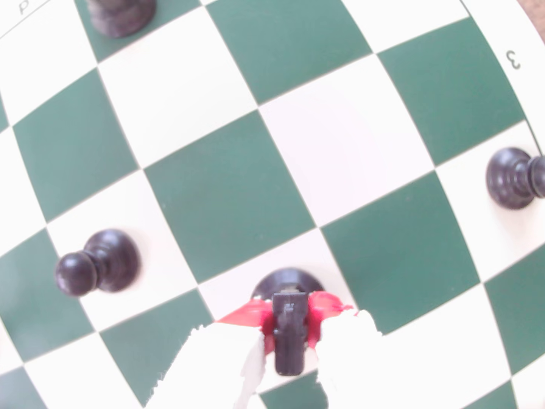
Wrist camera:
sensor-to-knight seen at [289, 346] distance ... 10.1 centimetres
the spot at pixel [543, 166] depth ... 9.7 centimetres
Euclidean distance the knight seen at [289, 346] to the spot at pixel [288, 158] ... 5.2 centimetres
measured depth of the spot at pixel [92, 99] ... 13.2 centimetres
